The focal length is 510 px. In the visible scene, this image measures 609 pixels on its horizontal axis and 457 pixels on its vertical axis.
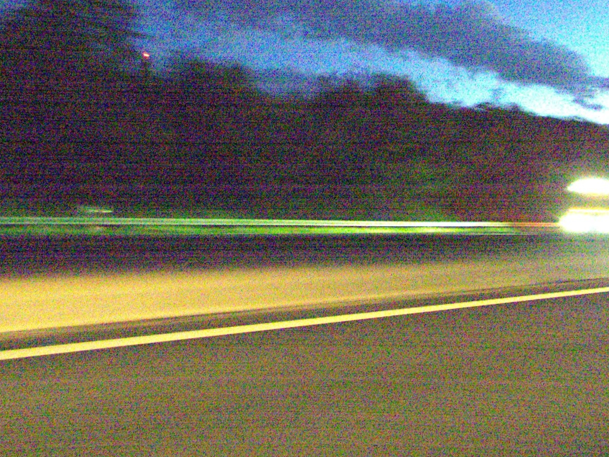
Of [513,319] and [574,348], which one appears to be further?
[513,319]

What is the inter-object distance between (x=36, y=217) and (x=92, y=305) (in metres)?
22.1

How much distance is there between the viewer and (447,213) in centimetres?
4364

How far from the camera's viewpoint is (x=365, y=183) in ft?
134

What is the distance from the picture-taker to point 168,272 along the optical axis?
23.2ft

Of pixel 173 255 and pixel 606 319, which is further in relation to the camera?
pixel 606 319

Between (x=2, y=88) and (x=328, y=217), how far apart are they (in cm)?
2123

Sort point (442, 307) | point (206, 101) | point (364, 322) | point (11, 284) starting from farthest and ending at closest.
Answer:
point (206, 101), point (442, 307), point (364, 322), point (11, 284)

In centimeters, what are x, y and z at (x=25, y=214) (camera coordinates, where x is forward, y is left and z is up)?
(2538, 1434, 70)

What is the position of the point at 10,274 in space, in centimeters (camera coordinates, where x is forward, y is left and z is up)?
(593, 353, -53)

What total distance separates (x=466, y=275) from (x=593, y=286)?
113 inches

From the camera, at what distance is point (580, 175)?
55.6m

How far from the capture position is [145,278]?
6.85 m

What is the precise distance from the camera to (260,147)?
35363mm

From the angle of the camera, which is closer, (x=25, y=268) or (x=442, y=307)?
(x=25, y=268)

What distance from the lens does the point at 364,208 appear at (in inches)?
1537

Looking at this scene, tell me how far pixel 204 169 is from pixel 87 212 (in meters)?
8.06

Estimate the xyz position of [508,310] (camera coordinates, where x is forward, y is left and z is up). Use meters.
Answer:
(8.21, -3.12, -1.20)

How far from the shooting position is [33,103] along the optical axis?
28.3 m

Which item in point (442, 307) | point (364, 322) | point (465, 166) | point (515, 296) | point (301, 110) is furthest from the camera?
point (465, 166)

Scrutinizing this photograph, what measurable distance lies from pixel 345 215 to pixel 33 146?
67.8ft

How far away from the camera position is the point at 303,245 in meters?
8.94

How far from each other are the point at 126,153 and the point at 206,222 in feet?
22.1
